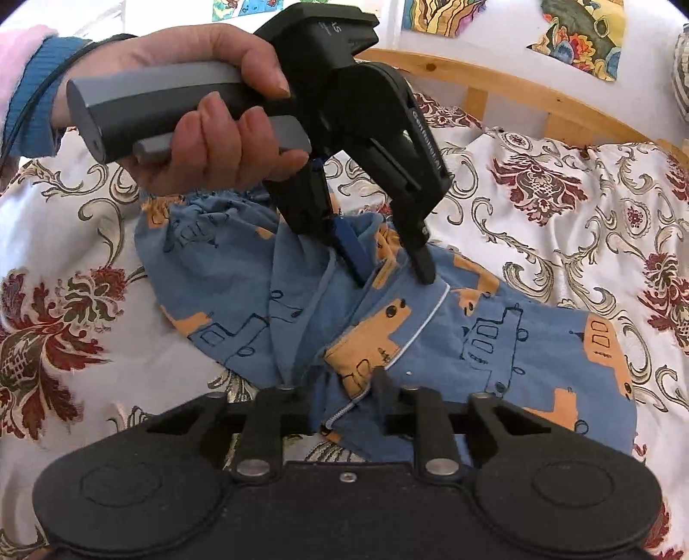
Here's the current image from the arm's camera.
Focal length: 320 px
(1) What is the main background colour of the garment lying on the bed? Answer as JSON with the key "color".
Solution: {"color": "blue"}
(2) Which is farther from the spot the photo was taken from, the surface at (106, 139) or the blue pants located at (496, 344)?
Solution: The blue pants located at (496, 344).
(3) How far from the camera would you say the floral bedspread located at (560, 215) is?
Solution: 342 mm.
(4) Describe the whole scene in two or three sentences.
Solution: A blue piece of clothing printed with orange and outlined vehicles lies on a white cover with dark red flowers and scrolls. A person's hand reaches in from the left with a black and grey gripper tool, while another black gripper fills the bottom of the view. Behind the bed are a wooden rail and a white wall with colourful pictures.
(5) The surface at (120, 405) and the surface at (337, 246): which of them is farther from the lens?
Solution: The surface at (337, 246).
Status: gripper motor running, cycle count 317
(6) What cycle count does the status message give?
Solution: 317 cycles
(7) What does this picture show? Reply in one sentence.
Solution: A hand holds a black and grey gripper tool whose jaws are touching a crumpled blue garment with a vehicle print on a patterned bed.
